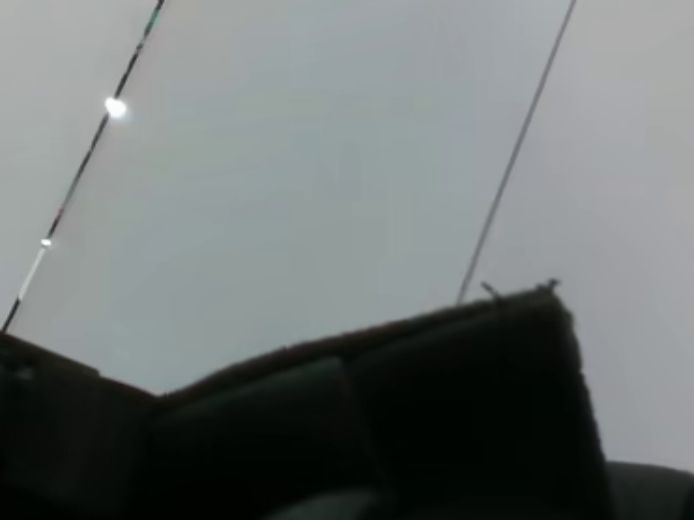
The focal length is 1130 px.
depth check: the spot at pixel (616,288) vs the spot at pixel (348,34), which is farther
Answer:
The spot at pixel (348,34)
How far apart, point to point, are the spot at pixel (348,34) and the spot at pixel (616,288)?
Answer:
31.5 centimeters
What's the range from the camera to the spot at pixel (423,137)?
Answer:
75.3 centimeters
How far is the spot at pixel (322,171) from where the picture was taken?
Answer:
78.8 centimeters
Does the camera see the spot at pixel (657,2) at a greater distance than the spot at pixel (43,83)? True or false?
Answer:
False
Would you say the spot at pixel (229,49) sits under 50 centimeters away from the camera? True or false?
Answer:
False
